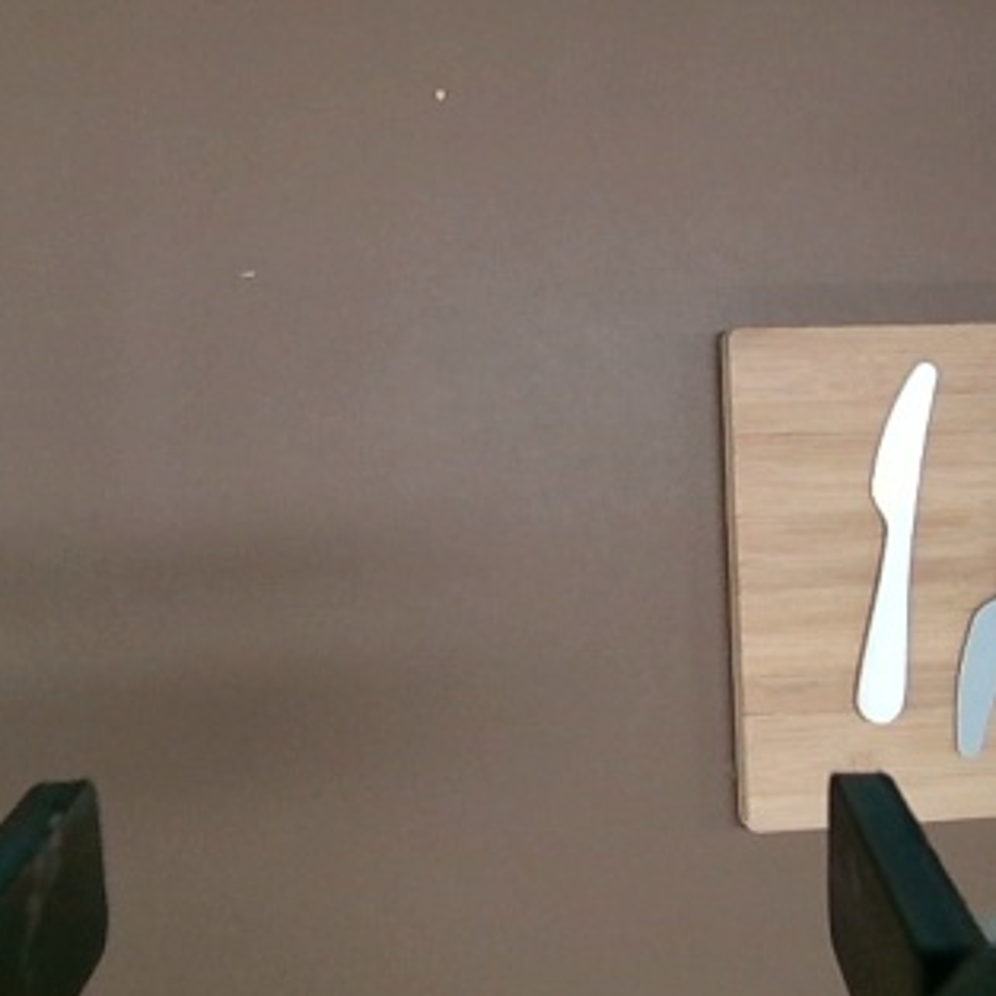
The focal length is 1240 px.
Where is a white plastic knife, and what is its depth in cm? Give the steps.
Location: (895, 478)
Opposite edges: (875, 720), (910, 375)
Apparent size = sqrt((910 - 875)^2 + (720 - 375)^2) = 347 px
Actual size ≈ 16.7 cm
Depth = focal length * actual size / apparent size = 1240 * 16.7 / 347 = 59.7 cm
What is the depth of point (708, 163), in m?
0.616
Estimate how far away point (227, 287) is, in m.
0.585
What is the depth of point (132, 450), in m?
0.574
